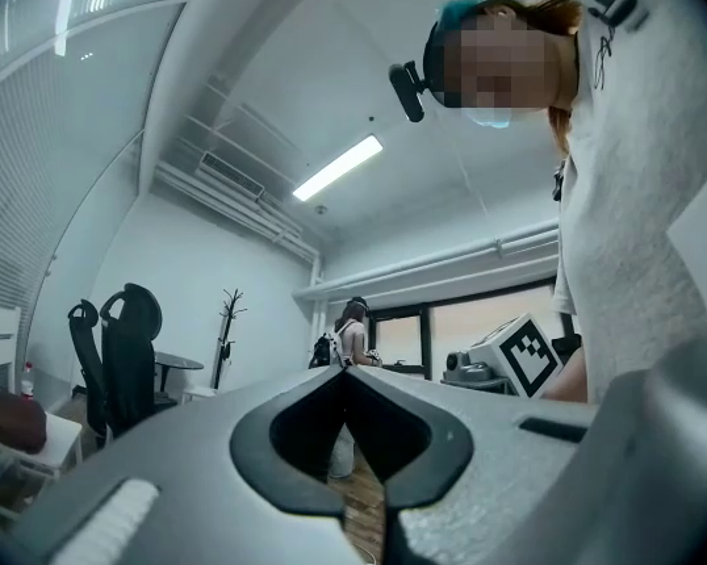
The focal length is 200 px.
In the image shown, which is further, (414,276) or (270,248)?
(270,248)

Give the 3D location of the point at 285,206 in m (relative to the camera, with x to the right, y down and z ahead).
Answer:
(-1.139, -1.267, 3.091)

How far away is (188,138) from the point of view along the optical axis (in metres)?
1.803

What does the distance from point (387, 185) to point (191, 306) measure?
320.6 cm

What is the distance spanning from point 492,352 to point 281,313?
340.3 centimetres

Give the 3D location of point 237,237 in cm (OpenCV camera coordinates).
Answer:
(-186.6, -71.0, 285.0)

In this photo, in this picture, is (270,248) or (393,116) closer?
(393,116)

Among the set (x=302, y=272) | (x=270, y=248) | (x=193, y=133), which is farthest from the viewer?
(x=302, y=272)

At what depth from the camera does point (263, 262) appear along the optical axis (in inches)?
124.79

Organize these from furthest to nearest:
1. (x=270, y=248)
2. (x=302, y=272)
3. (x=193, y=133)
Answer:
(x=302, y=272) > (x=270, y=248) > (x=193, y=133)

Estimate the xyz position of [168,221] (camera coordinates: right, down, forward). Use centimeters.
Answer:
(-247.8, -78.1, 199.1)

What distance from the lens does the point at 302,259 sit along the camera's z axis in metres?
3.947

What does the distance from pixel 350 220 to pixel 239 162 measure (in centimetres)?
207.7

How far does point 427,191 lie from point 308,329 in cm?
313.9

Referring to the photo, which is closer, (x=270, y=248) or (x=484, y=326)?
(x=484, y=326)

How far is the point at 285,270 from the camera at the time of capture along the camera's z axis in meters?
3.523

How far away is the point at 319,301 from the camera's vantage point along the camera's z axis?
3670 mm

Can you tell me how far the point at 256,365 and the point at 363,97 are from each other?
3716 millimetres

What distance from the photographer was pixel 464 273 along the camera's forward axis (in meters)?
2.200

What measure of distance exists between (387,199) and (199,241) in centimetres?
291.1

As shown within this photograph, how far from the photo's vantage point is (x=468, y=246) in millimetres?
1829

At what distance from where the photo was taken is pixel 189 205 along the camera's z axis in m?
2.270

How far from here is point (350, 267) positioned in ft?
11.435
